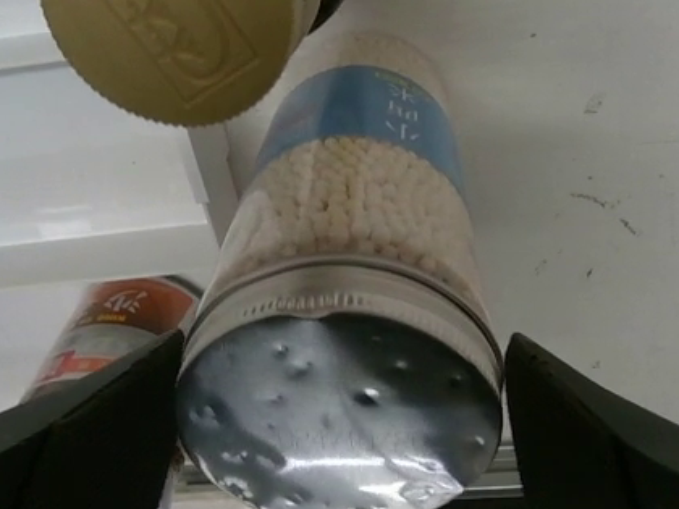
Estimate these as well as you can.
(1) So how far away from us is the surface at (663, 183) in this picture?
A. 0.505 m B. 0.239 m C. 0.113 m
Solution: B
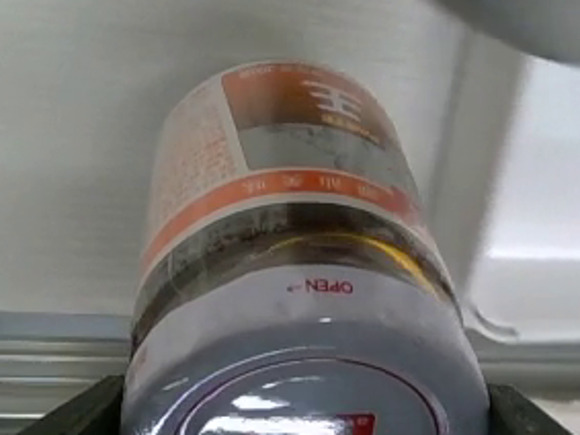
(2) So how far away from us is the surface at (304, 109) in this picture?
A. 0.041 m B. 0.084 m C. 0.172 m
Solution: C
